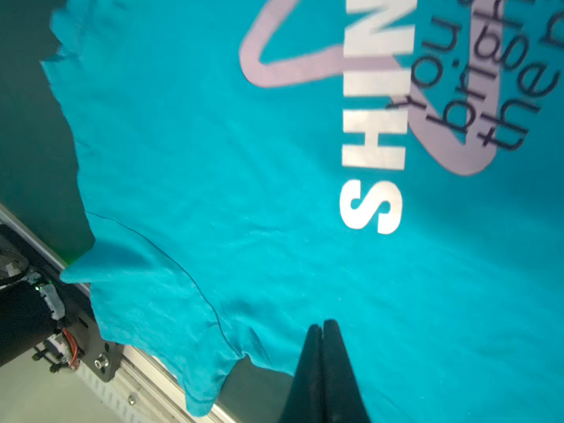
**Is it the spot at x=365, y=217 or the spot at x=407, y=77 that's farther from the camera? Answer in JSON.**
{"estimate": "spot at x=365, y=217"}

**Distance from the spot at x=282, y=60 to the white SHINE lettering near x=371, y=139 in inches? Answer in JSON.**
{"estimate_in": 2.4}

**Say the depth of the white SHINE lettering near x=371, y=139. In inches, please. Answer in JSON.**
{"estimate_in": 5.0}

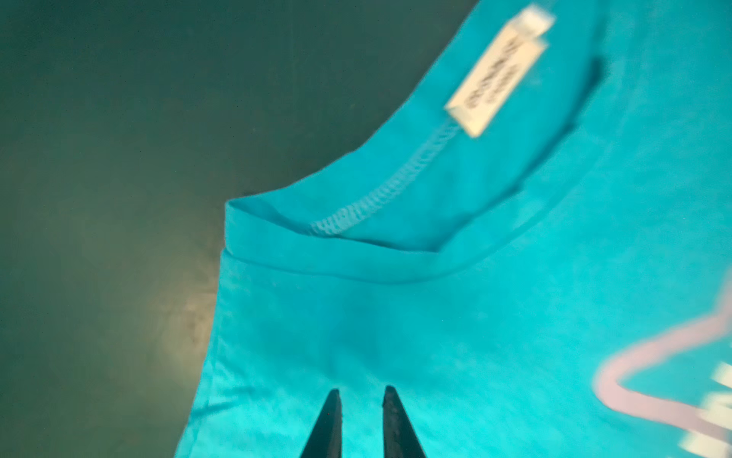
**Distance from the spot at x=218, y=74 to the collar near x=357, y=262 in inches? Answer in JSON.**
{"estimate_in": 3.3}

**Say the depth of the collar near x=357, y=262. In inches, please. Answer in JSON.**
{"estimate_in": 4.2}

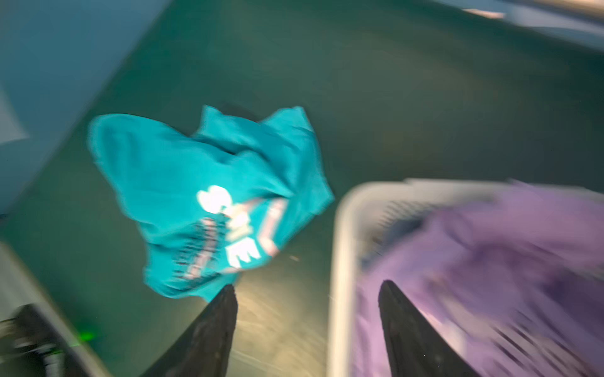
**Distance from the spot at x=546, y=340 to the teal t-shirt near x=212, y=176 in inches? Answer in JSON.**
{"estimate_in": 12.9}

**Say the depth of the teal t-shirt near x=212, y=176. In inches, please. Answer in JSON.**
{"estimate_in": 10.2}

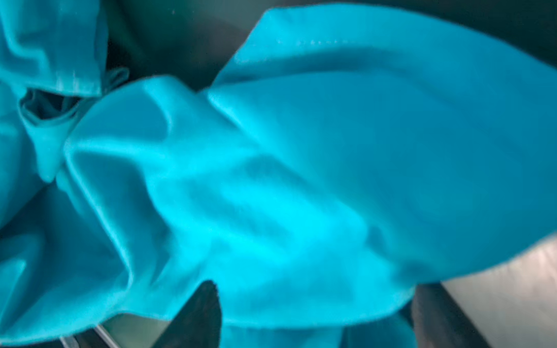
**Distance from the spot at x=452, y=283 to the spot at x=27, y=307 in inches? Answer in JSON.**
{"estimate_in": 7.7}

**Say the depth of the spot at x=452, y=283. In inches, please. Answer in JSON.**
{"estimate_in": 5.0}

